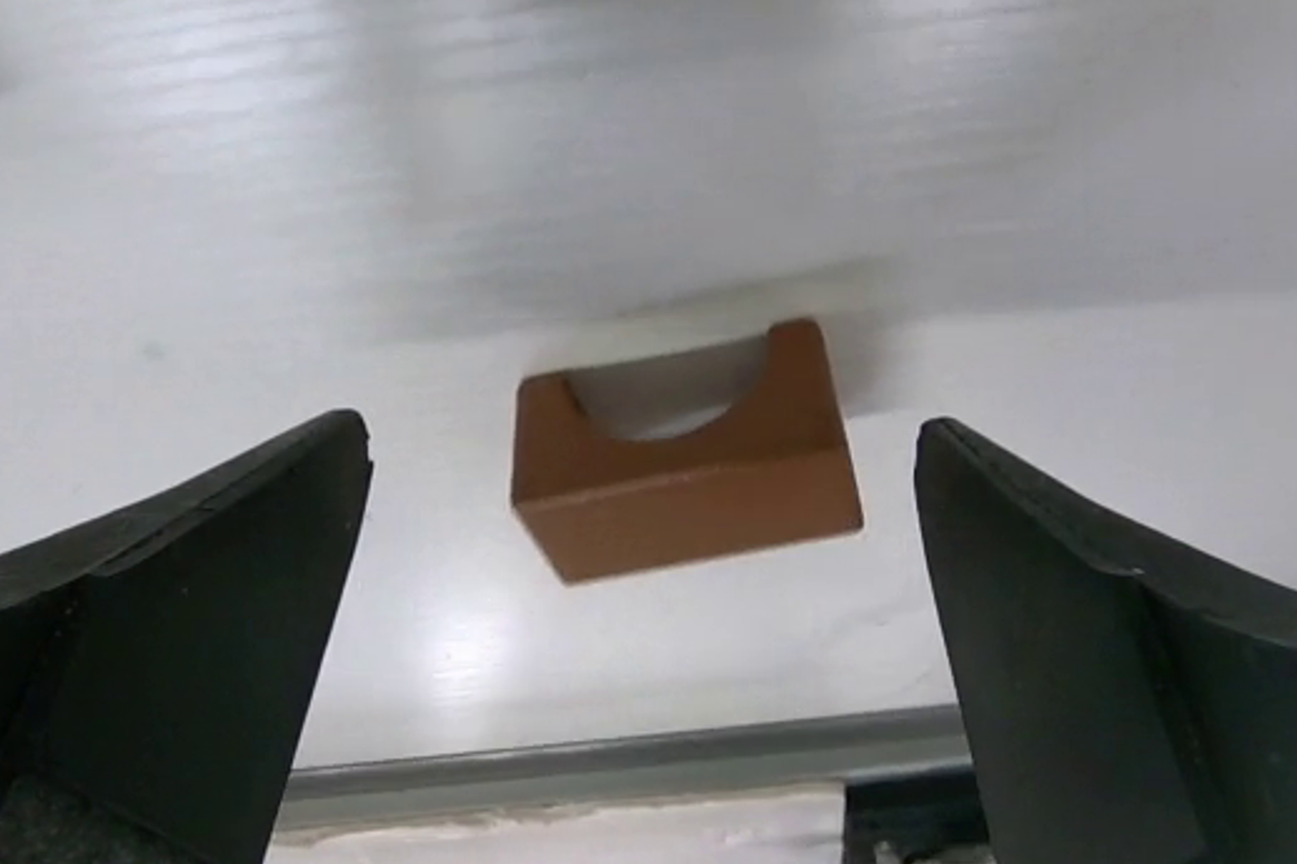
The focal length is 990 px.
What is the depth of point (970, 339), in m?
0.190
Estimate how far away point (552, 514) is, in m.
0.172
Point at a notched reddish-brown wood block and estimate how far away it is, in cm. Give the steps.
Position in the image: (762, 479)
Opposite edges: (510, 494), (841, 423)
Apparent span = √((841 − 510)² + (494 − 423)²) = 339 px
Real span ≈ 5.9 cm
Depth = focal length × real span ÷ apparent span = 990 × 5.9 ÷ 339 = 17.2 cm
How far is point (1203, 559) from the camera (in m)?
0.091
